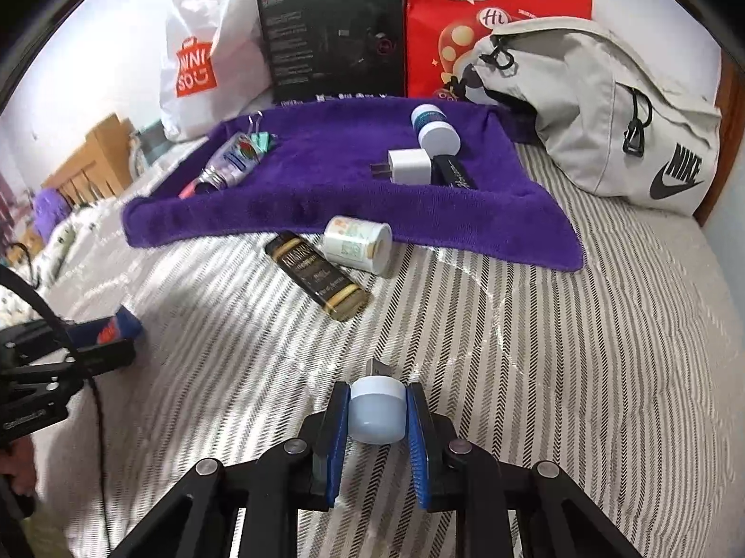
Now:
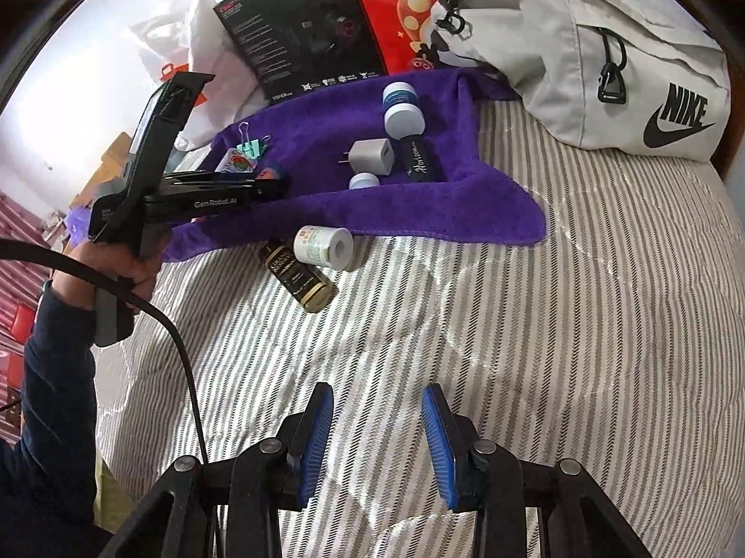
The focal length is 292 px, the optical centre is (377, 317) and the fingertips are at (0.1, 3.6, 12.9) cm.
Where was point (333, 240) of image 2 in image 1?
[379, 235]
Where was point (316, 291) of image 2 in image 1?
[348, 295]
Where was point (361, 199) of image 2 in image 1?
[415, 196]
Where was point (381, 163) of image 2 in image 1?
[427, 171]
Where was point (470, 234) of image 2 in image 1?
[522, 253]
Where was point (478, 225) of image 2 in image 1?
[532, 244]
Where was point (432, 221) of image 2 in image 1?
[486, 234]
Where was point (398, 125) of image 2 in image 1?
[434, 141]
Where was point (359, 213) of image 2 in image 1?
[409, 212]
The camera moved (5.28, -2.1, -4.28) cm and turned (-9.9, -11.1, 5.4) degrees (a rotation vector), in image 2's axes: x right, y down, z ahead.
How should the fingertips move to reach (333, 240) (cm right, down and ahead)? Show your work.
Same point in image 1: (379, 235)
Lens distortion: small
Without the rotation = (379, 235) rotated by (9.9, 11.1, -5.4) degrees = (428, 172)
Shift in x = 428 - 333 = 95 px
Pixels from centre = 428 - 377 = 51 px
Depth = (focal length * move right - pixels from centre * move ahead) / shift = (292 * 5.28 - 51 * (-4.28)) / 95 = (1541.76 - (-218.28)) / 95 = 1760.04 / 95 = 18.5 cm
Right of the camera: about -2.9 cm
Down from the camera: about -5.1 cm
From the fingertips = (right, down, depth) - fingertips = (-2.9, -5.1, 18.5) - (0.1, 3.6, 12.9) = (-3.0, -8.7, 5.6) cm
Is that point where the fingertips would close? no
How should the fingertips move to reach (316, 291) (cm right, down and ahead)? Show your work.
Same point in image 1: (348, 295)
Lens distortion: small
Without the rotation = (348, 295) rotated by (9.9, 11.1, -5.4) degrees = (400, 243)
Shift in x = 400 - 316 = 84 px
Pixels from centre = 400 - 377 = 23 px
Depth = (focal length * move right - pixels from centre * move ahead) / shift = (292 * 5.28 - 23 * (-4.28)) / 84 = (1541.76 - (-98.44)) / 84 = 1640.2 / 84 = 19.5 cm
Right of the camera = (x - centre x) * depth / focal length = (316 - 377) * 19.5 / 292 = -4.1 cm
Down from the camera = (y - centre y) * depth / focal length = (291 - 317) * 19.5 / 292 = -1.7 cm
From the fingertips = (right, down, depth) - fingertips = (-4.1, -1.7, 19.5) - (0.1, 3.6, 12.9) = (-4.2, -5.3, 6.6) cm
Is that point where the fingertips would close? no
